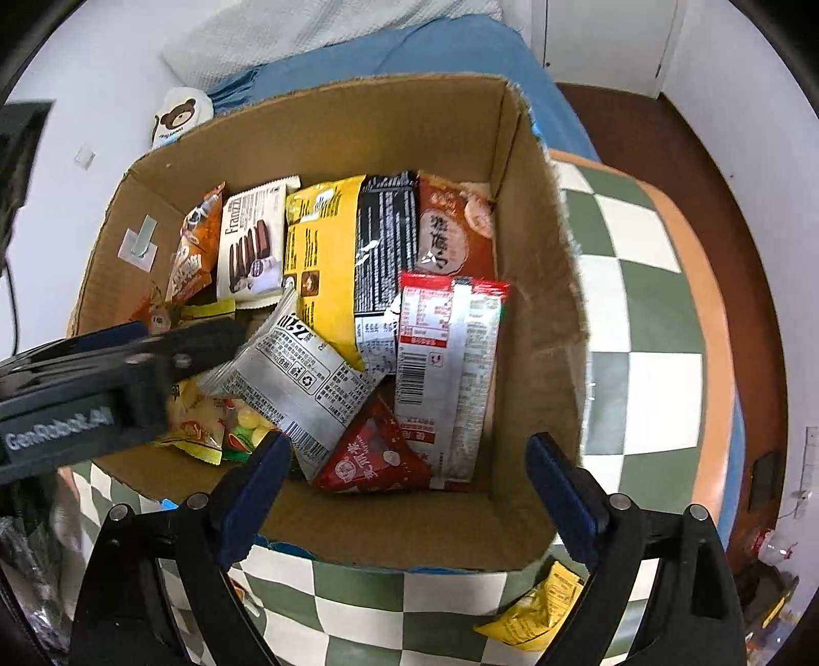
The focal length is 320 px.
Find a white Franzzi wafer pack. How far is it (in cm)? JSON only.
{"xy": [450, 317], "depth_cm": 17.0}
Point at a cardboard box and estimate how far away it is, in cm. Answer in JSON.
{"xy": [456, 128], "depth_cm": 17.3}
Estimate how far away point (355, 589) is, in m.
0.195
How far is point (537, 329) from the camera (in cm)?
14.0
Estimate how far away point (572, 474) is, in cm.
8.0
